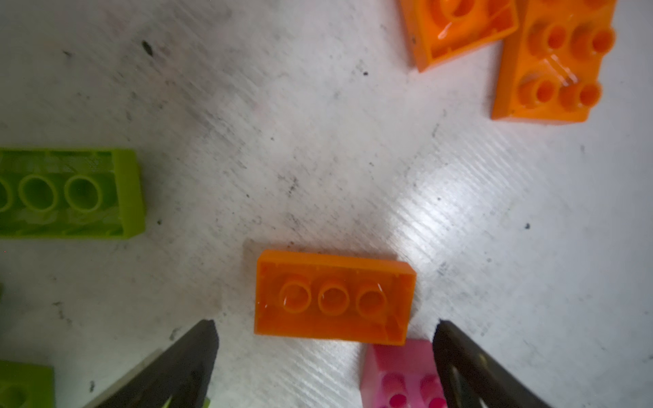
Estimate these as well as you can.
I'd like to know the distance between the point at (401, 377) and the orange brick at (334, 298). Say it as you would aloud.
Four centimetres.
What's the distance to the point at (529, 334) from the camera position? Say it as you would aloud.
Eleven centimetres.
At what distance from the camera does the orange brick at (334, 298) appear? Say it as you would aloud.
Nine centimetres.
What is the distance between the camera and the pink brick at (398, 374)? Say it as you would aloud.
Nine centimetres.
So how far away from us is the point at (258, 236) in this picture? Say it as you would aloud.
Ten centimetres.
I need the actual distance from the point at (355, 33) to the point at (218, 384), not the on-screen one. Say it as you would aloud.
Sixteen centimetres.
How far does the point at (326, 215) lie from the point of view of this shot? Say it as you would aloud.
Ten centimetres.
